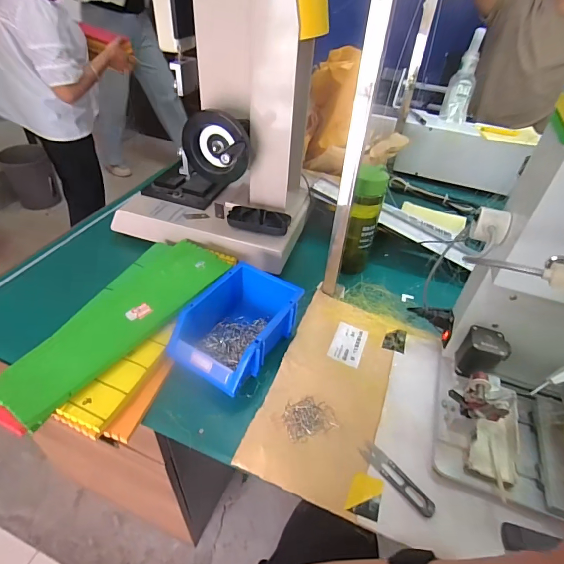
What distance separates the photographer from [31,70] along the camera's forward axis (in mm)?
1209

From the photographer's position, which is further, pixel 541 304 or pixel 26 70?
pixel 26 70

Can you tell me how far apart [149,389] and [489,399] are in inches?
15.95

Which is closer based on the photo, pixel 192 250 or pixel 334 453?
pixel 334 453

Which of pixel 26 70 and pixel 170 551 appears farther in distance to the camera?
pixel 26 70

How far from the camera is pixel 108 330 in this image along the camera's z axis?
1.693 feet

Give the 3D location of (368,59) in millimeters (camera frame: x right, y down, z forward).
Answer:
(95, -243, 413)

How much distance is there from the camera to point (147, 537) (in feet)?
3.34

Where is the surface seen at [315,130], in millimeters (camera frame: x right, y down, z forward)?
(76, -348, 863)

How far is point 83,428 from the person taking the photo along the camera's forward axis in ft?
1.48

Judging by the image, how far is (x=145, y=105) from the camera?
2.26 meters

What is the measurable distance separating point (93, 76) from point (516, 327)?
1.47 m

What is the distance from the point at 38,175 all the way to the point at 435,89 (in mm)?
2112

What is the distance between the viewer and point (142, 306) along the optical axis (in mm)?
547

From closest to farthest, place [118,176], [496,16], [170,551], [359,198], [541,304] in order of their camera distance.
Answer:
[541,304]
[359,198]
[170,551]
[496,16]
[118,176]

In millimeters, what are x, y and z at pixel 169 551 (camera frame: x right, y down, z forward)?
(-297, 711, 995)

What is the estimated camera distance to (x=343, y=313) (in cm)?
63.8

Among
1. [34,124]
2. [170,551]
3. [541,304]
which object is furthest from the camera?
[34,124]

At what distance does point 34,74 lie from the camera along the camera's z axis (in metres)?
1.21

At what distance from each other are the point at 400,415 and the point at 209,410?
25.7cm

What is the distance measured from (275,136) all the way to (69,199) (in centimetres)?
122.6

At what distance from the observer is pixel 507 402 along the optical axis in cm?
37.6

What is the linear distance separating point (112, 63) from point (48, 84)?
28.1 cm
